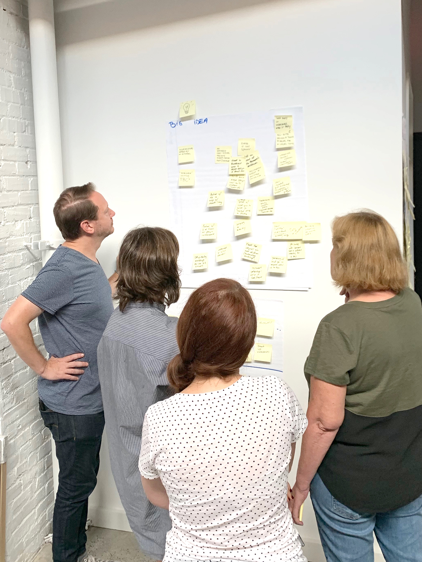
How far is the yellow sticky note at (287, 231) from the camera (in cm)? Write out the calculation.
Endpoints: (272, 230), (302, 230)
Real span ~ 13.7 cm
Apparent span = 302 - 272 = 30 px
Focal length ~ 460 px
Depth = focal length * real span / apparent span = 460 * 13.7 / 30 = 210.1 cm
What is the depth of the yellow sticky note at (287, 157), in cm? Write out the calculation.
Endpoints: (286, 150), (286, 167)
Real span ~ 7.4 cm
Apparent span = 167 - 150 = 17 px
Depth = focal length * real span / apparent span = 460 * 7.4 / 17 = 200.2 cm
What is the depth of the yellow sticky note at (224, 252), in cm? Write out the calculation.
Endpoints: (224, 244), (224, 260)
Real span ~ 7.7 cm
Apparent span = 260 - 244 = 16 px
Depth = focal length * real span / apparent span = 460 * 7.7 / 16 = 221.4 cm
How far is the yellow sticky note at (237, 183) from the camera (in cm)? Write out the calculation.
Endpoints: (227, 182), (245, 182)
Real span ~ 8.3 cm
Apparent span = 245 - 227 = 18 px
Depth = focal length * real span / apparent span = 460 * 8.3 / 18 = 212.1 cm
